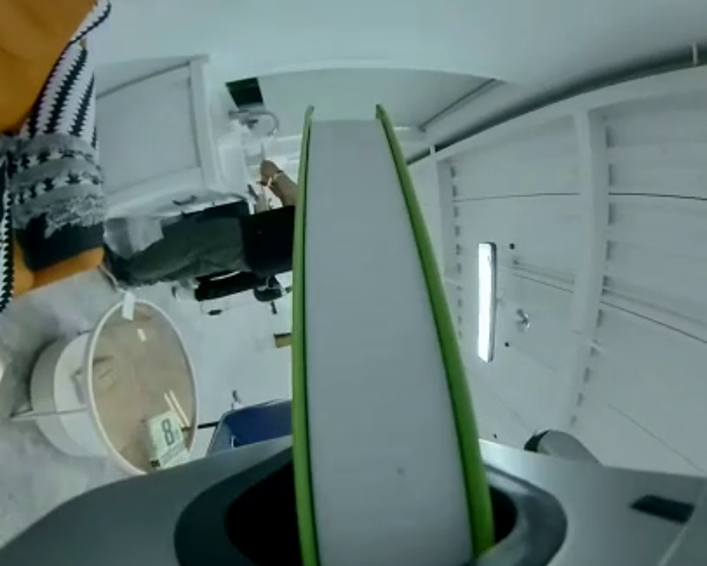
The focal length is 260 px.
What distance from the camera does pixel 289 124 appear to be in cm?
217.0

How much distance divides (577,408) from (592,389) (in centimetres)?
26.9

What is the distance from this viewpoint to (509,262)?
2.289m

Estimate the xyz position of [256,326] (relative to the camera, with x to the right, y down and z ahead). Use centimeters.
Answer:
(-153.8, 67.7, 402.7)

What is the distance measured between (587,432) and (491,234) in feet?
6.676

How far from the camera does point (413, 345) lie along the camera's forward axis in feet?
0.251

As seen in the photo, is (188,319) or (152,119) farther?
(188,319)

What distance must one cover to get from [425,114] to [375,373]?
2.852 metres

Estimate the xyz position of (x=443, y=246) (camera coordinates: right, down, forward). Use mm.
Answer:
(1095, -460, 3122)

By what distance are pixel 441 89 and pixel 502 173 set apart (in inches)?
36.67

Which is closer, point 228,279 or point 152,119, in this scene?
point 152,119

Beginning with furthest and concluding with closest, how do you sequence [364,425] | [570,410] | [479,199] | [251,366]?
[251,366], [479,199], [570,410], [364,425]

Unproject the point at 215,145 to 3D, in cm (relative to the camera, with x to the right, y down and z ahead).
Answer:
(-52.1, -52.3, 88.7)

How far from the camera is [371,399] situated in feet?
0.225

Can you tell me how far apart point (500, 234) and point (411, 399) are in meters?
2.726

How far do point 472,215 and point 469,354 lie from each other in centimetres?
180.9

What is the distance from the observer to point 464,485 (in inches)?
2.17

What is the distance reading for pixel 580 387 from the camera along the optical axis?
155.8 cm

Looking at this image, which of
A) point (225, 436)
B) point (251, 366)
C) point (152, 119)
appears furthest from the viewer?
point (251, 366)

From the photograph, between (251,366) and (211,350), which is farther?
(251,366)

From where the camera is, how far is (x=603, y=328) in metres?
1.369

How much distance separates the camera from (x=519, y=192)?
6.509 ft

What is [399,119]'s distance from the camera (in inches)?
94.73
